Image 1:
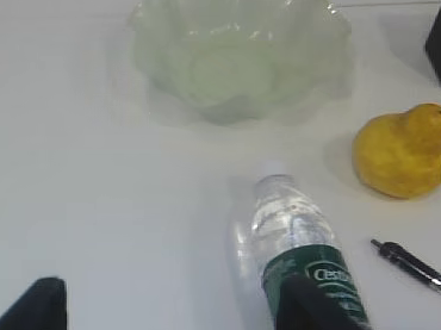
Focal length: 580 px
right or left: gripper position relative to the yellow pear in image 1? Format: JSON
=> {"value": "left"}
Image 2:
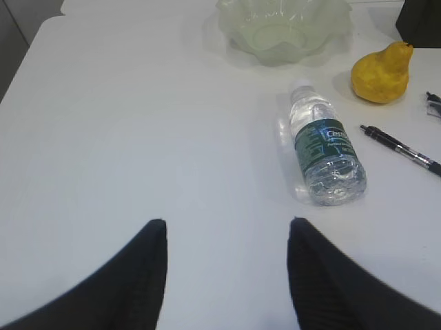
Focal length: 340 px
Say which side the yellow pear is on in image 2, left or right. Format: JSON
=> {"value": "right"}
